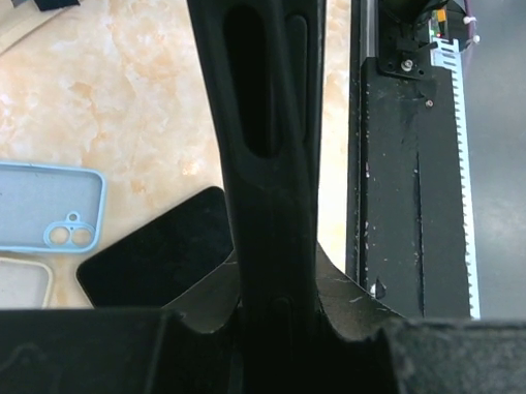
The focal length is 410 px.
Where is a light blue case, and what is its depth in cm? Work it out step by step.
Position in the image: (0, 205)
Endpoints: (19, 251), (24, 163)
Size in the image = sqrt((24 - 19)**2 + (251 - 163)**2) = 88 px
Physical size ~ 7.7 cm
Depth = focal length * physical size / size in the image = 410 * 7.7 / 88 = 35.9 cm
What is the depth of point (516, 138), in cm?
49.6
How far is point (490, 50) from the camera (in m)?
0.53
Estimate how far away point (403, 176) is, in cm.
44.4
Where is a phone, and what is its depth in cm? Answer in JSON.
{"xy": [150, 267], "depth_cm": 35.2}
